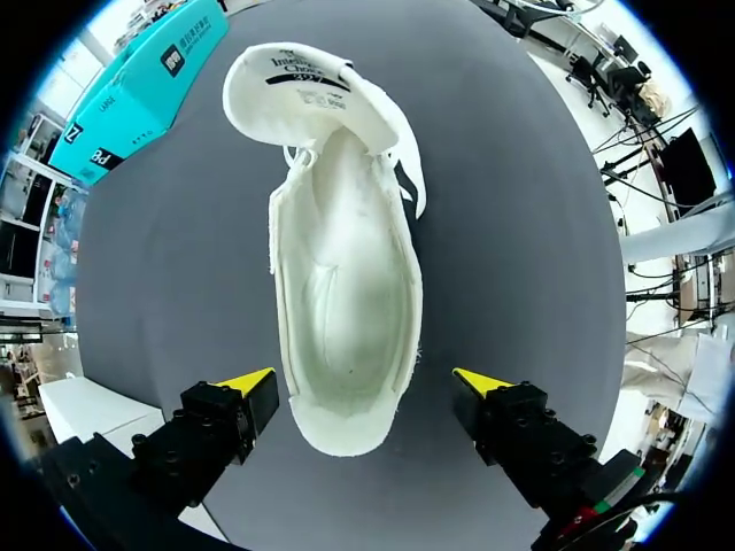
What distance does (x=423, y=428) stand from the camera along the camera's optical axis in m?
0.196

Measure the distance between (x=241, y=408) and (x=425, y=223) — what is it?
198 mm

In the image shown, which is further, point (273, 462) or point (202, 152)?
point (202, 152)

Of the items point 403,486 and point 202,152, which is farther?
point 202,152

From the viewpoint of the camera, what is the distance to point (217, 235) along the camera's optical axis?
0.209 meters

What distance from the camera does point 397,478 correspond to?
0.191 meters

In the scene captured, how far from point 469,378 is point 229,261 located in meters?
0.219

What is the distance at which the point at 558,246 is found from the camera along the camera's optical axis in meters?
0.209

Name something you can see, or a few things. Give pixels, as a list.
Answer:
- shoe (345, 286)

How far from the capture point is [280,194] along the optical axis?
0.107 meters

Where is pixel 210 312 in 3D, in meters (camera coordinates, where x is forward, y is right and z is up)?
(0.203, -0.152, -0.031)

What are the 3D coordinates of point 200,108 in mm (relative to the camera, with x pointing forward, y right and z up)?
(227, -245, 258)

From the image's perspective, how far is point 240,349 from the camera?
0.201m

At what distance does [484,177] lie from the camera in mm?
214

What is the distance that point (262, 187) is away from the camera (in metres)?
0.213

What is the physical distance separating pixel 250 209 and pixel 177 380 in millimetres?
209

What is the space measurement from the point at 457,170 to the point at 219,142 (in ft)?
0.902
